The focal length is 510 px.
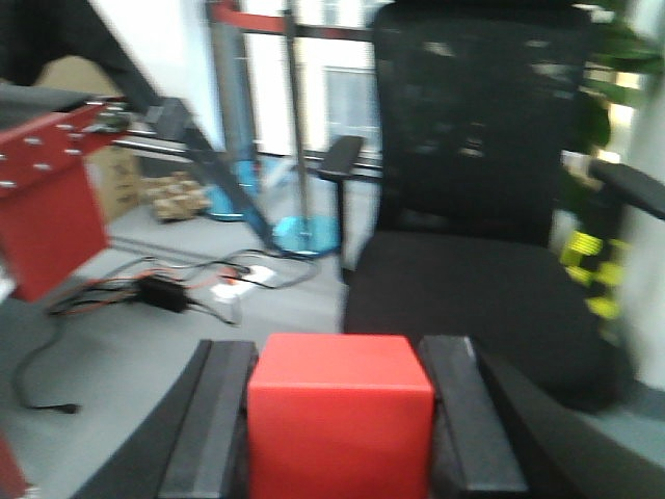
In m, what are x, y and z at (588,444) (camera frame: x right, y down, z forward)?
(0.036, 0.030, 0.073)

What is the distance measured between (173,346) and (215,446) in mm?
1624

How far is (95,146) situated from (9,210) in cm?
22.9

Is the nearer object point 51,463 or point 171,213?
point 51,463

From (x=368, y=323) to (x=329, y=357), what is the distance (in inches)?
35.55

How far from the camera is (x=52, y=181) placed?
3.509ft

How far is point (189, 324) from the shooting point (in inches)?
66.33

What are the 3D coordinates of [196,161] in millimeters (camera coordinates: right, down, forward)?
(-395, -200, 1491)

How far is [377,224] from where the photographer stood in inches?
52.66

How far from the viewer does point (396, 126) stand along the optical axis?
1.25 m

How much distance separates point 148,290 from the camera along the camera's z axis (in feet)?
5.74

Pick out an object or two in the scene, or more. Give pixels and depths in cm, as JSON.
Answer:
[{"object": "magnetic block", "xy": [340, 421], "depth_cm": 8.8}, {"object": "black office chair", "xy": [478, 282], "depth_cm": 110.2}]

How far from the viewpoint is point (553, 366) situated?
3.000 feet

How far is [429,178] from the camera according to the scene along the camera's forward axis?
127.5cm

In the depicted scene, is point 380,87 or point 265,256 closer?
point 380,87

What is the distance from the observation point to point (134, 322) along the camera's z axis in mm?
1697

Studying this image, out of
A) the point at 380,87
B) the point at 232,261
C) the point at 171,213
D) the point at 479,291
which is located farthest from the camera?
the point at 171,213

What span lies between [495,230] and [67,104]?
3.435 ft
